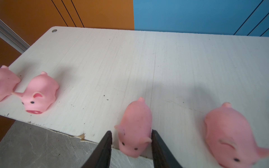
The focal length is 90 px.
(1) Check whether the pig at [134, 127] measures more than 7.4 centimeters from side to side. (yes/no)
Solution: No
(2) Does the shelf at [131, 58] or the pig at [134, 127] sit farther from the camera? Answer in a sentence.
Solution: When the shelf at [131, 58] and the pig at [134, 127] are compared by camera distance, the farther is the shelf.
